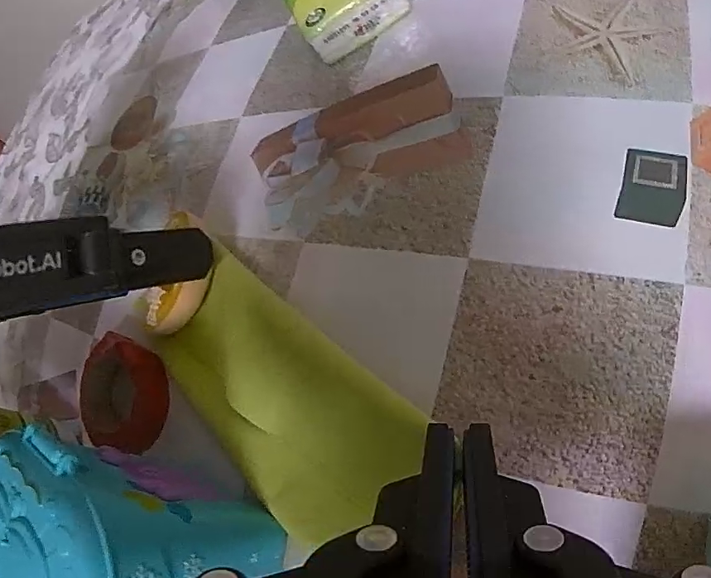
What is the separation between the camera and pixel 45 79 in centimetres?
50.6

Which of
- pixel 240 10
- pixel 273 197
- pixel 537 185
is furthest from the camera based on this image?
pixel 240 10

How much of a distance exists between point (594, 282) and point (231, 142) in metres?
0.180

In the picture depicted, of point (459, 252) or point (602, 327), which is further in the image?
point (459, 252)

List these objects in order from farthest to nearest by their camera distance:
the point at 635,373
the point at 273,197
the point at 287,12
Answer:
1. the point at 287,12
2. the point at 273,197
3. the point at 635,373

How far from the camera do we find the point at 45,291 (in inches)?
4.16

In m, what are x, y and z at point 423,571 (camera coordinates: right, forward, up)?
(0.009, 0.072, -0.045)

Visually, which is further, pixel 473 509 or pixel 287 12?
pixel 287 12

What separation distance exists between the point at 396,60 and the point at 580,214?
0.351ft

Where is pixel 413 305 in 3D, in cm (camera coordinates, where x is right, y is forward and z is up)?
(1.8, 16.0, -0.5)

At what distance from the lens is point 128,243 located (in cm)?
15.4

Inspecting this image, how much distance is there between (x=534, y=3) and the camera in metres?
0.172

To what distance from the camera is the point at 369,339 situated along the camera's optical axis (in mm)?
164

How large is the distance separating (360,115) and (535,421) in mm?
135

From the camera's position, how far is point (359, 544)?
0.075 meters

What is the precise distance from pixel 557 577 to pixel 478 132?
143 millimetres

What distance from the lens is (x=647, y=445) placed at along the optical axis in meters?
0.111

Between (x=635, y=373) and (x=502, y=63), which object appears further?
(x=502, y=63)

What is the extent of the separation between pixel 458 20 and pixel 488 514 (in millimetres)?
187

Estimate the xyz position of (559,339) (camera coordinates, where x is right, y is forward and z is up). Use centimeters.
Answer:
(5.6, 13.3, -1.4)

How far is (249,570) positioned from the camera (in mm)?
138

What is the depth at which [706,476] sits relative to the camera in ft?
0.330

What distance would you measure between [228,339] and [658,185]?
0.154 metres
